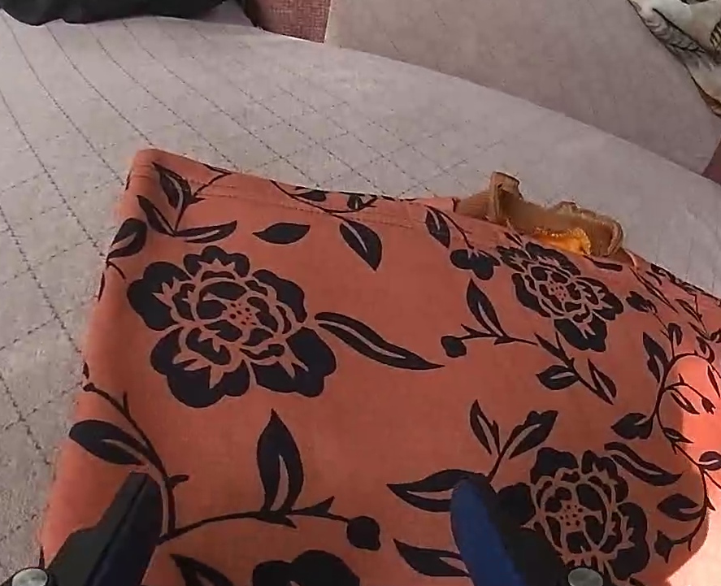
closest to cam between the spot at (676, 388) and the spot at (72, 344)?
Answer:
spot at (72, 344)
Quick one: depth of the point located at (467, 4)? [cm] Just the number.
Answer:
52.4
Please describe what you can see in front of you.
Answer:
A reddish-orange cloth item with a black floral print lies on a pale quilted surface, with a brown and yellow-orange item at its far edge. Your two gripper fingers, one black and one blue, reach in from the bottom. Dark material and a patterned fabric are partly visible in the top corners.
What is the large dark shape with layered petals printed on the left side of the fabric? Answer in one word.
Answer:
Flower
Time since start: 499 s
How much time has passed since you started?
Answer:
499 seconds have passed since the start.
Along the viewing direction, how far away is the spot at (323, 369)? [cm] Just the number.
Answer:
17.7
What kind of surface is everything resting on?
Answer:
Pale quilted fabric, like a sofa or bed
